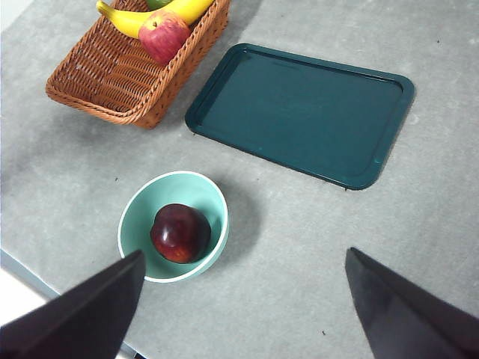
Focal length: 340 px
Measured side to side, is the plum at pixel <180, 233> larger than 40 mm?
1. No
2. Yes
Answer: 2
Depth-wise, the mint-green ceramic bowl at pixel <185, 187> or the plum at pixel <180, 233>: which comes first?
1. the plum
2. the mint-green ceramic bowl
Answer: 1
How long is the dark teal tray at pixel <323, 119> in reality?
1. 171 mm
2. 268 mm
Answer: 2
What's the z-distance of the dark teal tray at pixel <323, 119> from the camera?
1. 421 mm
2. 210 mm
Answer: 1
